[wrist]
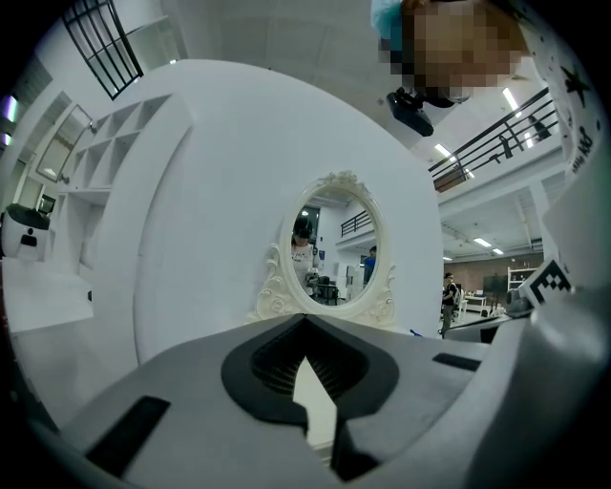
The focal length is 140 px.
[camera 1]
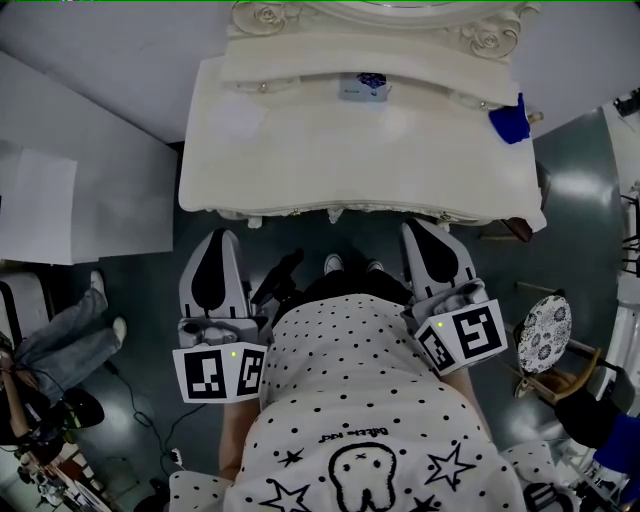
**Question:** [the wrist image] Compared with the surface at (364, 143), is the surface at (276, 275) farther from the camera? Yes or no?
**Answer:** No

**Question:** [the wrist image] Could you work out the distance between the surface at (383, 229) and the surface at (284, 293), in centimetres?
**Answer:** Roughly 58.2 cm

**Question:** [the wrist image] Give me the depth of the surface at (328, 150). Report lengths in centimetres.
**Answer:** Roughly 74.7 cm

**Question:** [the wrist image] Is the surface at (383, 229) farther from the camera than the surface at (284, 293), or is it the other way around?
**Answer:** The surface at (383, 229)

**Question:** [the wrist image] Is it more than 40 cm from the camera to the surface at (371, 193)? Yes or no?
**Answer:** Yes

